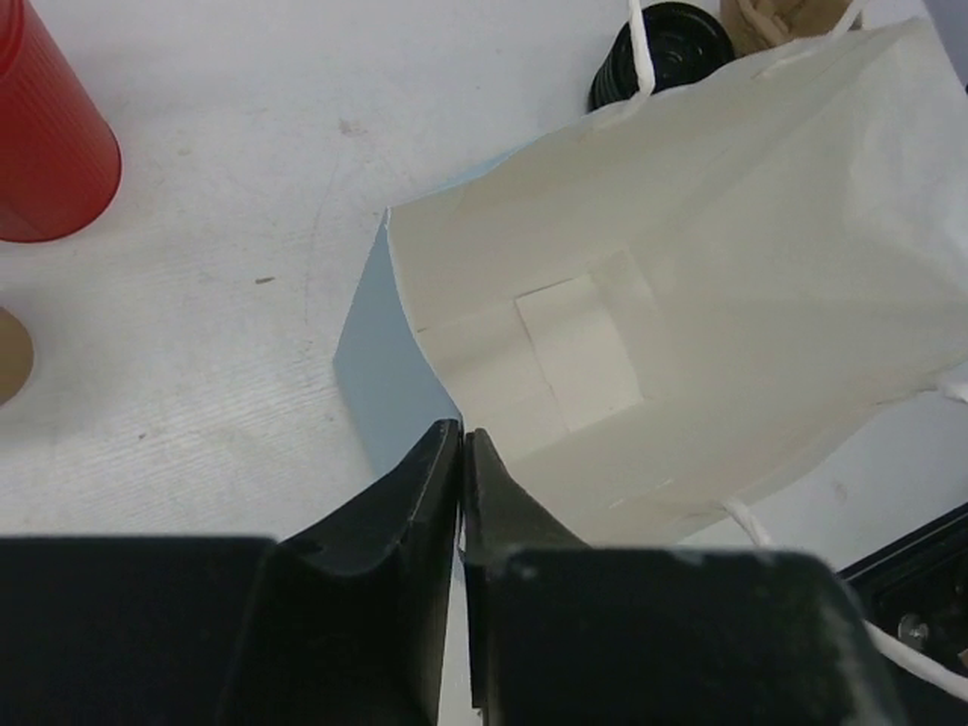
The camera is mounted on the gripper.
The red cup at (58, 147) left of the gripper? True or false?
True.

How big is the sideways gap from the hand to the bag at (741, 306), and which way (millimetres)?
right 143

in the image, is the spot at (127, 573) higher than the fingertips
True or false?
False.

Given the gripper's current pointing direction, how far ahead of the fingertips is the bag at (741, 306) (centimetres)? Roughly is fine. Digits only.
15

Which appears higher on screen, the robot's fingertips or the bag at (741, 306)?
The bag at (741, 306).

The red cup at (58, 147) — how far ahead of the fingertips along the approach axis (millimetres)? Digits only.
202

